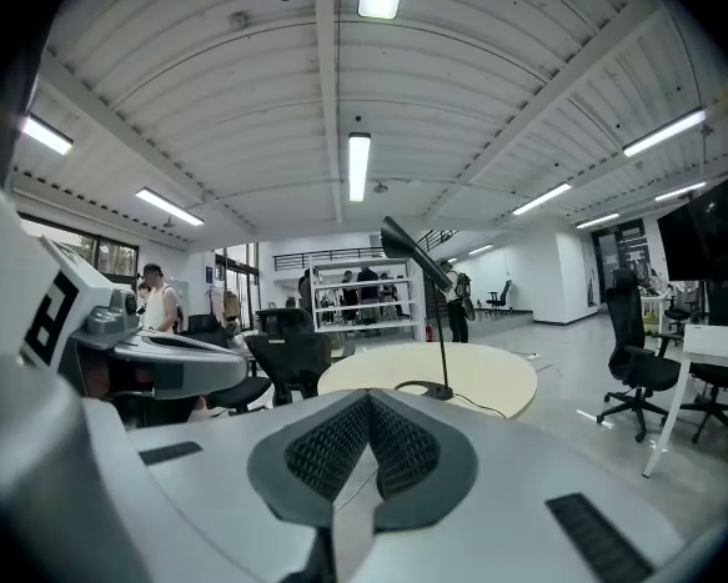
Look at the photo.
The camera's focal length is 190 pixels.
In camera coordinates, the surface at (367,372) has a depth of 3.1 feet.
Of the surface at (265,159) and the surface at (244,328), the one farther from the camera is the surface at (244,328).
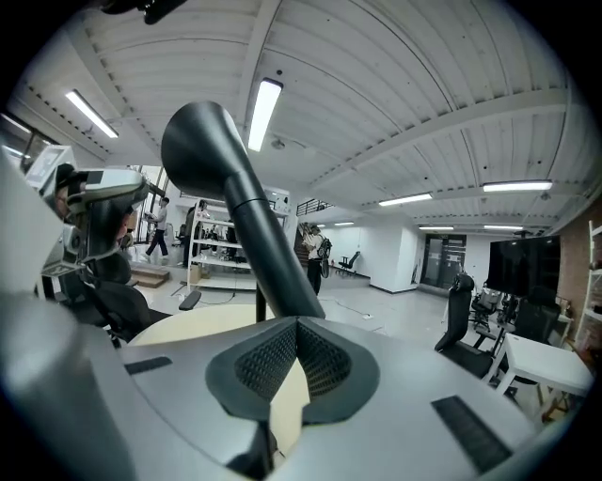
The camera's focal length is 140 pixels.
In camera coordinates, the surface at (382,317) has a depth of 8.5 feet.
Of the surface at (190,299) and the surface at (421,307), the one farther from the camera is the surface at (421,307).
